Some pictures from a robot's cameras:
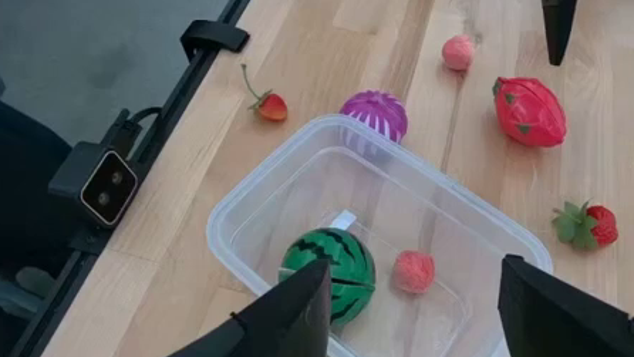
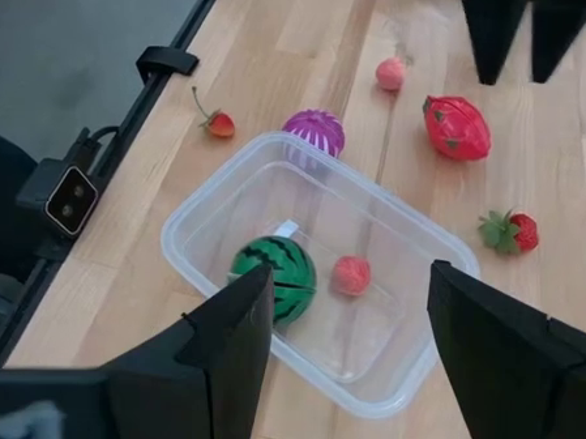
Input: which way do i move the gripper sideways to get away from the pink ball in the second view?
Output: Left
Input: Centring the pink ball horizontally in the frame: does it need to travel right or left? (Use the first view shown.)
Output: Left
